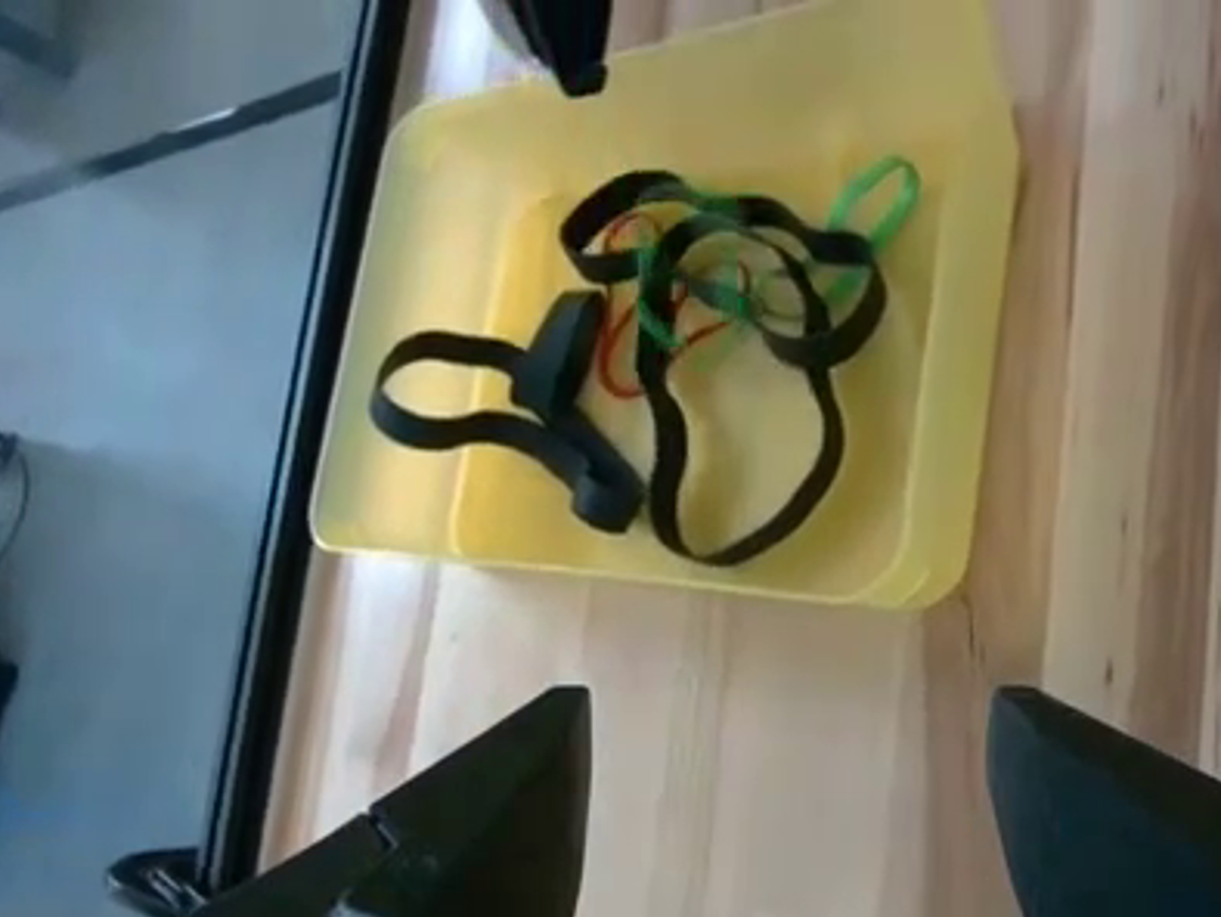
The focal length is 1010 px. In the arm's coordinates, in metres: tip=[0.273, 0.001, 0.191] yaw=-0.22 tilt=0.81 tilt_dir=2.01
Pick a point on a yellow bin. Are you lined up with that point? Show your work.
Yellow bin: pixel (763, 106)
Where the gripper would land if lowered vertically: (1162, 792)
Error right in the picture ≈ -0.102 m
Error up in the picture ≈ 0.245 m
Picture right, in the arm's axes = (cos(yaw), sin(yaw)) = (cos(-0.22), sin(-0.22)) = (0.976, -0.218)
Picture up, in the arm's axes = (-sin(yaw), cos(yaw)) = (0.218, 0.976)
Move = error right × picture right + error up × picture up = -0.102 × (0.976, -0.218) + 0.245 × (0.218, 0.976) = (-0.046, 0.261) m
Goal = tip + move = (0.273, 0.001) + (-0.046, 0.261) = (0.227, 0.262) m
Distance to move = √((-0.046)² + 0.261²) = 0.265 m
Lined up (within 0.02 m)? 0.265 ≥ 0.02, so no
